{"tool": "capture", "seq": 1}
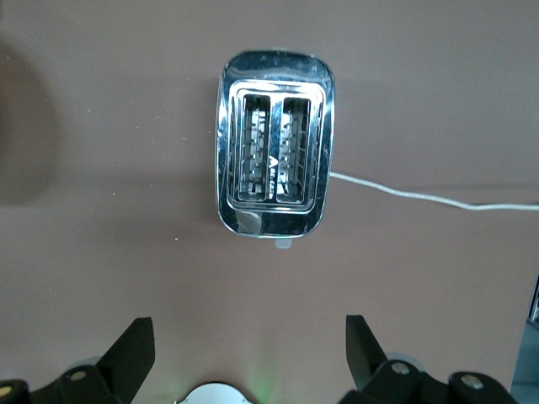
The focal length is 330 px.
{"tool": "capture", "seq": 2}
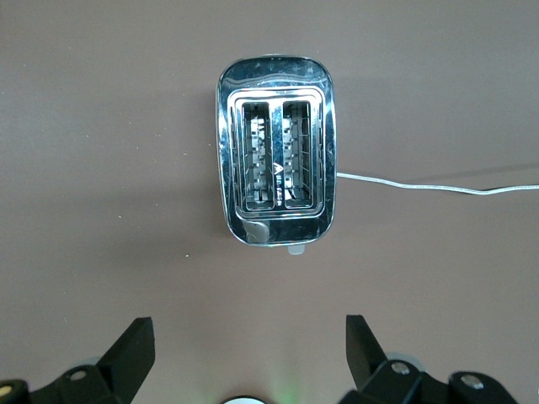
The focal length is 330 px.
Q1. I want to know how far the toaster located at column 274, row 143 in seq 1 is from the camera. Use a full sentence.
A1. Measured from the camera, the toaster located at column 274, row 143 in seq 1 is 427 mm away.

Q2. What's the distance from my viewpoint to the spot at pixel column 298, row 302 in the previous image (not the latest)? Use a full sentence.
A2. The spot at pixel column 298, row 302 in the previous image (not the latest) is at a depth of 673 mm.

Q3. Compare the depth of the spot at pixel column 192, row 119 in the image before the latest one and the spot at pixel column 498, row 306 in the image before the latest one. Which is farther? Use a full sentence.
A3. Checking the spot at pixel column 192, row 119 in the image before the latest one against the spot at pixel column 498, row 306 in the image before the latest one, the farther from the camera turns out to be the spot at pixel column 498, row 306 in the image before the latest one.

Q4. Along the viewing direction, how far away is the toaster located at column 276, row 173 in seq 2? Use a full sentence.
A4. The estimated depth of the toaster located at column 276, row 173 in seq 2 from the camera is 428 mm.

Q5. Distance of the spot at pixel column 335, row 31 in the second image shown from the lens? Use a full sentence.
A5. Measured from the camera, the spot at pixel column 335, row 31 in the second image shown is 563 mm away.

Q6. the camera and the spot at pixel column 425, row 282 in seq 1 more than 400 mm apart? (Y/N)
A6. Y

